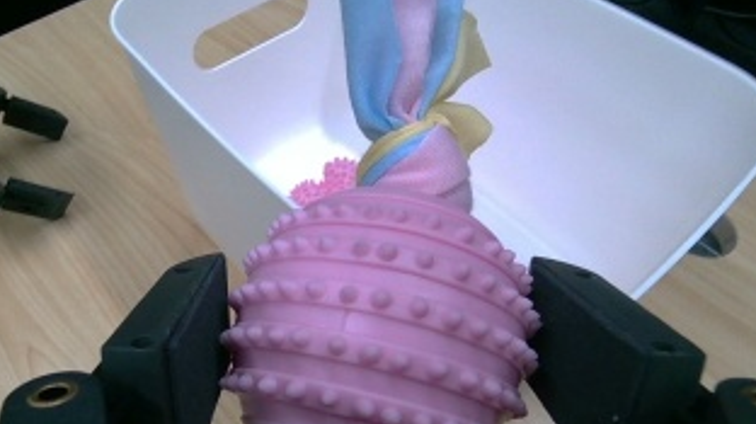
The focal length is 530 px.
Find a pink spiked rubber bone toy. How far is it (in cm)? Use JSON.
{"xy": [374, 340], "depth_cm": 7.6}
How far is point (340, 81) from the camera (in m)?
0.383
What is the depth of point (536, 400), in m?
0.289
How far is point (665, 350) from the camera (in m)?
0.072
